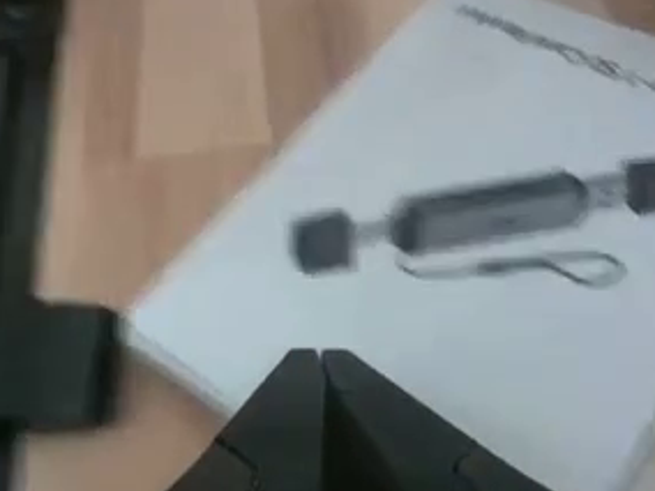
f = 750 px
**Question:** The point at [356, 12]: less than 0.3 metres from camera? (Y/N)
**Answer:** Y

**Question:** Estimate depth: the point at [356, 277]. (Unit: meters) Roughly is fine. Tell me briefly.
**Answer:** Depth: 0.14 metres.

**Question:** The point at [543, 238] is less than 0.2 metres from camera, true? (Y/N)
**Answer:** Y

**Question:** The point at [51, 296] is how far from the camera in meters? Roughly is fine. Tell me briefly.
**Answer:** I'd say 0.16 metres.

